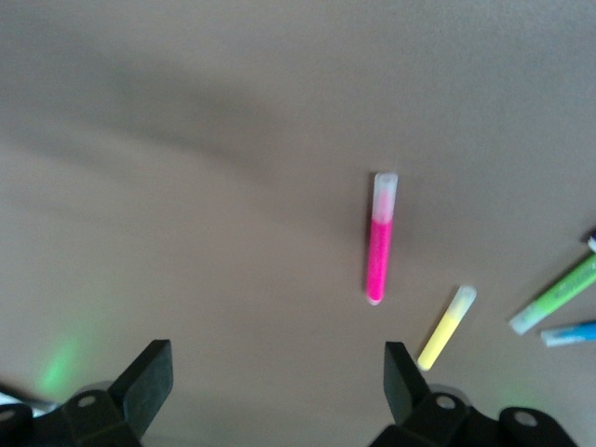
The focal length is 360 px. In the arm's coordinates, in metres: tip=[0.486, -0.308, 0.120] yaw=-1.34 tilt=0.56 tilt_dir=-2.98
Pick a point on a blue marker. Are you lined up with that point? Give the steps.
Blue marker: pixel (580, 332)
Spot straight below the gripper: (292, 203)
Error right in the picture ≈ 0.281 m
Error up in the picture ≈ -0.154 m
Picture right, in the arm's axes = (cos(yaw), sin(yaw)) = (cos(-1.34), sin(-1.34)) = (0.229, -0.973)
Picture up, in the arm's axes = (-sin(yaw), cos(yaw)) = (0.973, 0.229)
Move = error right × picture right + error up × picture up = 0.281 × (0.229, -0.973) + (-0.154) × (0.973, 0.229) = (-0.085, -0.309) m
Goal = tip + move = (0.486, -0.308) + (-0.085, -0.309) = (0.401, -0.617) m
Distance to move = √((-0.085)² + (-0.309)²) = 0.320 m
Lined up (within 0.02 m)? 0.320 ≥ 0.02, so no
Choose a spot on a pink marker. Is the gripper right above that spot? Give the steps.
Pink marker: pixel (386, 182)
Spot straight below the gripper: (292, 203)
Error right in the picture ≈ 0.065 m
Error up in the picture ≈ 0.023 m
Picture right, in the arm's axes = (cos(yaw), sin(yaw)) = (cos(-1.34), sin(-1.34)) = (0.229, -0.973)
Picture up, in the arm's axes = (-sin(yaw), cos(yaw)) = (0.973, 0.229)
Move = error right × picture right + error up × picture up = 0.065 × (0.229, -0.973) + 0.023 × (0.973, 0.229) = (0.037, -0.058) m
Goal = tip + move = (0.486, -0.308) + (0.037, -0.058) = (0.523, -0.366) m
Distance to move = √(0.037² + (-0.058)²) = 0.069 m
Lined up (within 0.02 m)? 0.069 ≥ 0.02, so no
